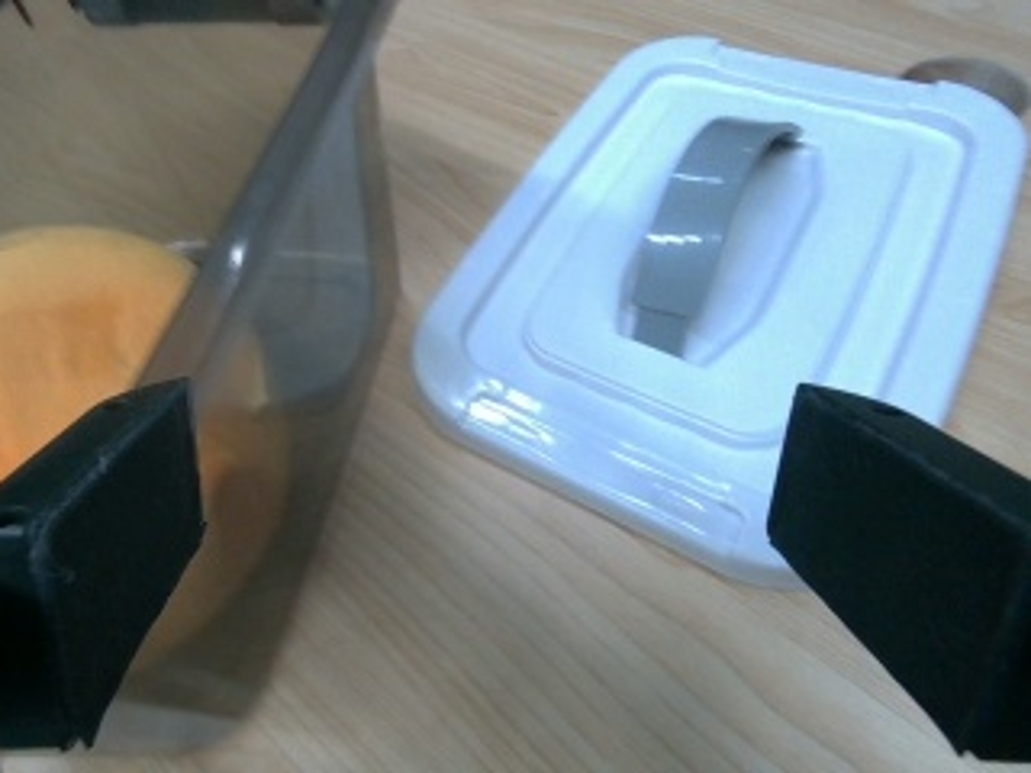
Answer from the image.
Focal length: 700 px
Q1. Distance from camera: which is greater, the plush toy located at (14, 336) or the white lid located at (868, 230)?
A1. The white lid is the more distant one.

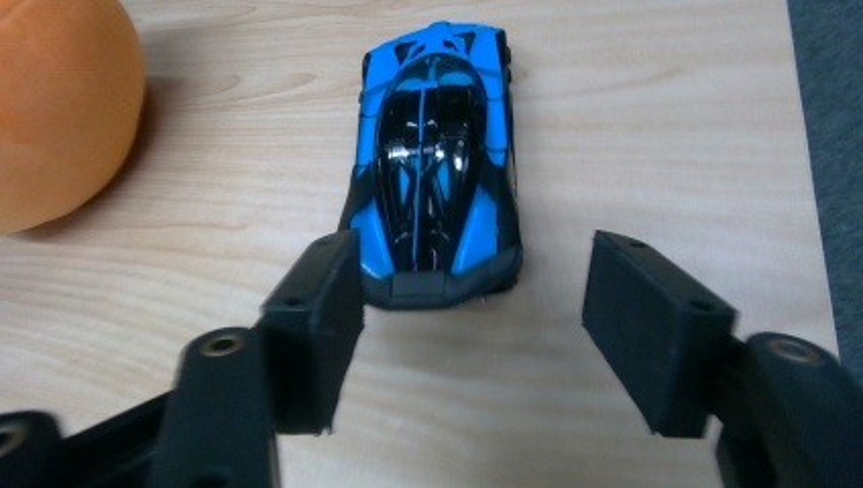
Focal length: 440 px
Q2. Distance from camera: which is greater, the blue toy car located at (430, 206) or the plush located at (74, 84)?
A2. The plush is the more distant one.

